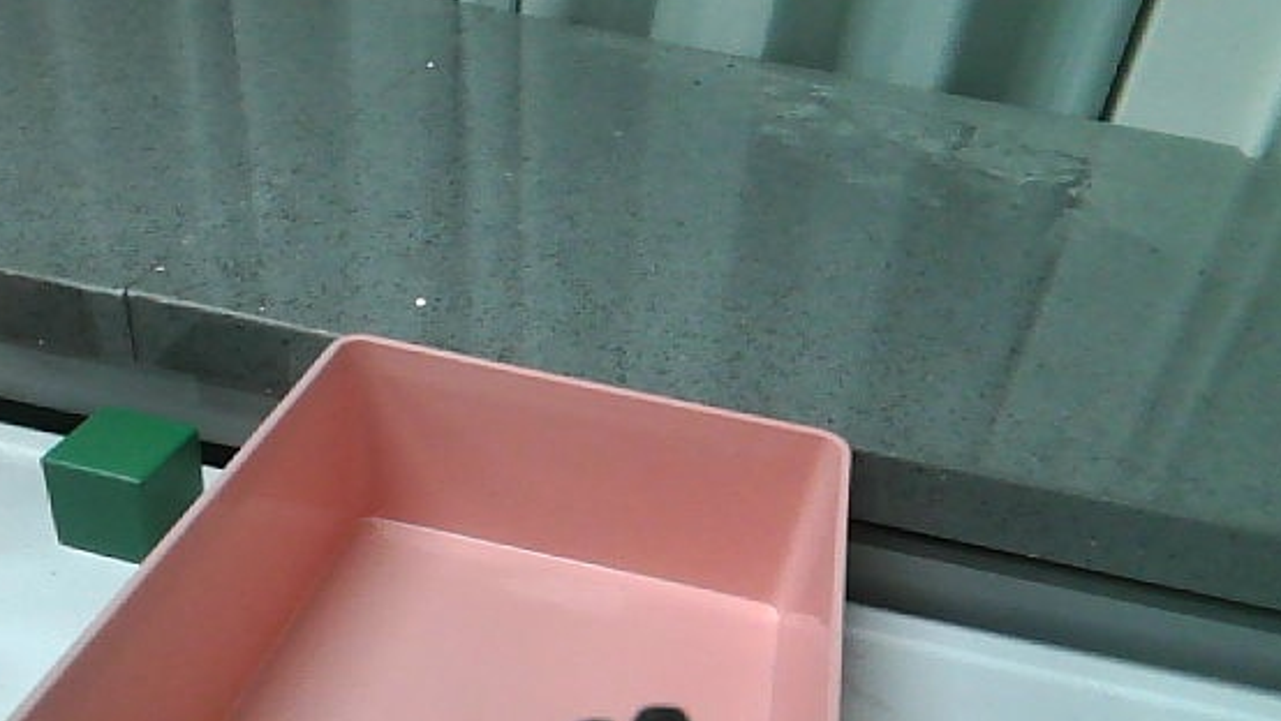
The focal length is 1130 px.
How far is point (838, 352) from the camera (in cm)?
57.8
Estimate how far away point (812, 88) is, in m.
0.958
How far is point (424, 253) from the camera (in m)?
0.608
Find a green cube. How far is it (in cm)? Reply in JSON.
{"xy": [123, 477], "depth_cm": 49.8}
